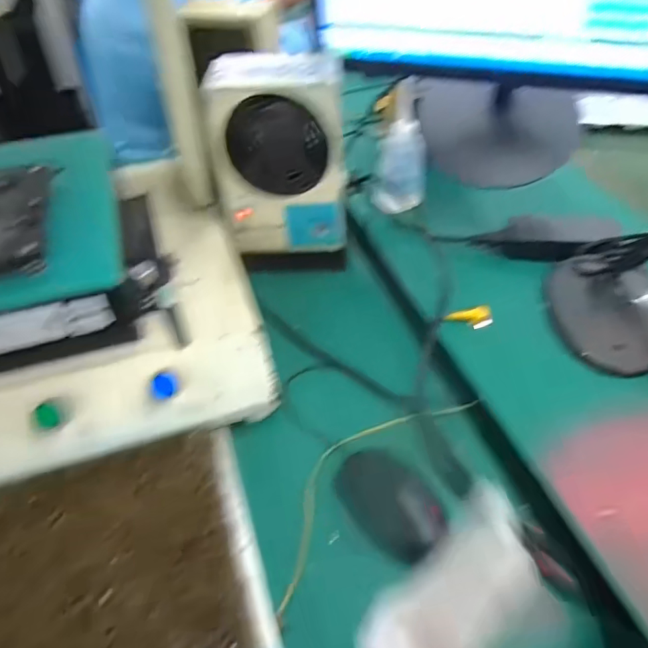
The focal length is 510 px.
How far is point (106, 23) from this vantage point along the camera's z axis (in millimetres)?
1124

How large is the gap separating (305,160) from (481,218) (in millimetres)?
250

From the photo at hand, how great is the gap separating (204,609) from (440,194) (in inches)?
21.37

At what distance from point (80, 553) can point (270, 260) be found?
0.417 meters

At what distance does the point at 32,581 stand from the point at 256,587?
0.554ft

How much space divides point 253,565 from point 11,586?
18.1 cm

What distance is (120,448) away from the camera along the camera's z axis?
0.465 meters

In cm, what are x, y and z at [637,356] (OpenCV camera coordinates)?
(31.2, 3.2, 50.6)

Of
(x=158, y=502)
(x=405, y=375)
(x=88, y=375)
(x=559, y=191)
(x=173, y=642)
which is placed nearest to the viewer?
(x=173, y=642)

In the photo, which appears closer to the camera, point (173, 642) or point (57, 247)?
point (173, 642)

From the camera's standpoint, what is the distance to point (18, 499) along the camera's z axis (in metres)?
0.423

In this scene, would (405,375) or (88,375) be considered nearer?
(88,375)

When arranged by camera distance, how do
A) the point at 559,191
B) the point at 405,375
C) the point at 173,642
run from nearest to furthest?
the point at 173,642 → the point at 405,375 → the point at 559,191

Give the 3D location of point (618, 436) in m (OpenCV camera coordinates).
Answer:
(0.320, 0.122, 0.551)

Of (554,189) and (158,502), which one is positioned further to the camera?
(554,189)

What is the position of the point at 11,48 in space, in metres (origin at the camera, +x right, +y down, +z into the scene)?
(-1.116, -0.982, 1.812)

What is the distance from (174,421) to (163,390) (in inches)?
1.38

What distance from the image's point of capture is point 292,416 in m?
0.508

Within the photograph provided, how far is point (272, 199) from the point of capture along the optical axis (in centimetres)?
61.9

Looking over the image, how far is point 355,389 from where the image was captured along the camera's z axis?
0.529 meters

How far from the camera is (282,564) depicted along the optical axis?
0.404 metres

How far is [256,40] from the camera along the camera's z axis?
710mm

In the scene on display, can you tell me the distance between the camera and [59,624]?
362 mm
